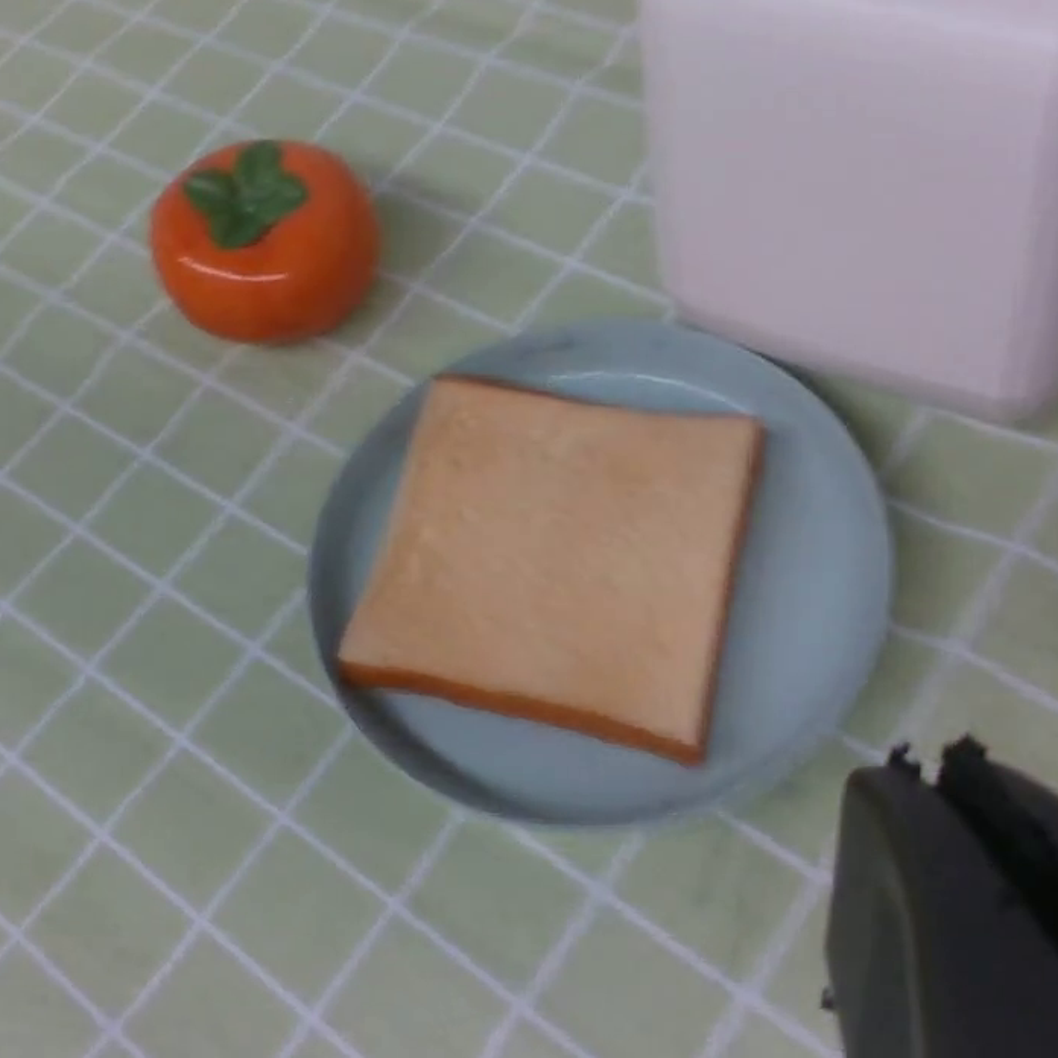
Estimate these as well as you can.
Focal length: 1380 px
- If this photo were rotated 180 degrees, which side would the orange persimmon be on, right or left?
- right
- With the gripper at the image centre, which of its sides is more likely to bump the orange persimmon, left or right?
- left
